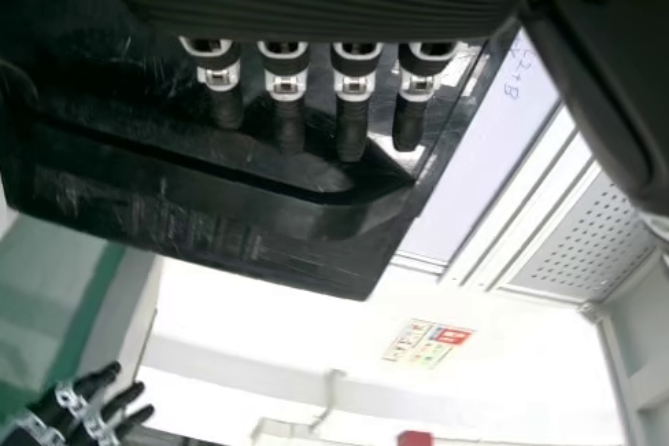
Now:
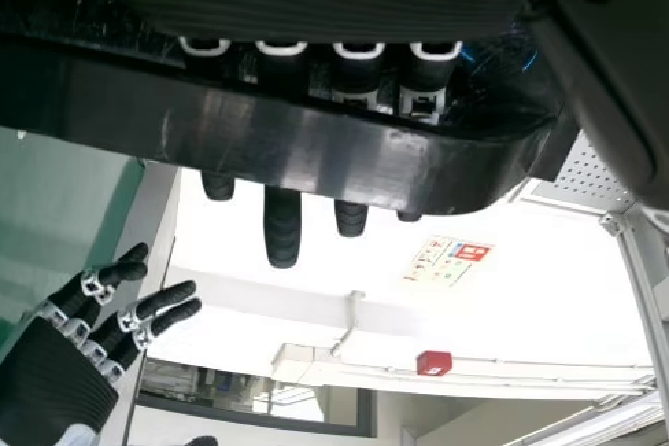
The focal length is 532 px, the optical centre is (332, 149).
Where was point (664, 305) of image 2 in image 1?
[639, 395]
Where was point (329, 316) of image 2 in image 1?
[309, 394]
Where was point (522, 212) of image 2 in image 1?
[501, 301]
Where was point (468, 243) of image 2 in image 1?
[448, 327]
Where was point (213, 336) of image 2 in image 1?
[192, 408]
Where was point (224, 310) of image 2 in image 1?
[203, 383]
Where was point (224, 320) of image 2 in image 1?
[203, 392]
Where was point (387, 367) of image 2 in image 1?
[366, 445]
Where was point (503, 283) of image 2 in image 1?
[484, 366]
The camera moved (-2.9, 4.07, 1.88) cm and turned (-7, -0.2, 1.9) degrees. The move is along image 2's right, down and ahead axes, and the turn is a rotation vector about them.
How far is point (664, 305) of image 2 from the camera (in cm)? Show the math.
In image 1: (639, 395)
Lens distortion: too large to triangulate
Estimated depth ≈ 79.4 cm
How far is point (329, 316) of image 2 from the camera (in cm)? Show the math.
In image 1: (309, 394)
Lens distortion: too large to triangulate
Estimated depth ≈ 134.4 cm
